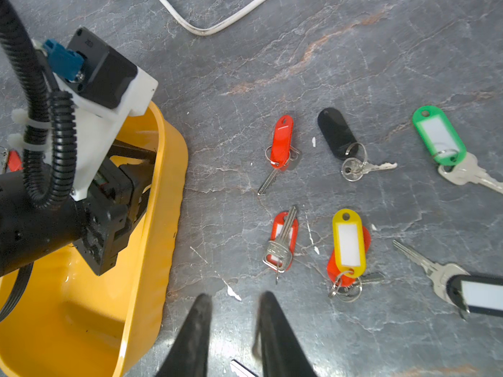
Measured at the fingertips, my distance to the red tag seen at <279, 157> is 14.2 centimetres.
Seen from the wrist camera, the black-tagged key seen at <490, 295> is offset from the fingertips by 17.1 centimetres right.
The arm's lateral step to align the jaws with the yellow-tagged key seen at <348, 236> is 9.0 centimetres right.
Measured along the approach axis, the fingertips are short of the yellow-tagged key seen at <348, 236> by 8.6 centimetres.
Relative to the camera, the black-tagged key seen at <490, 295> sits at a depth of 16.3 centimetres.
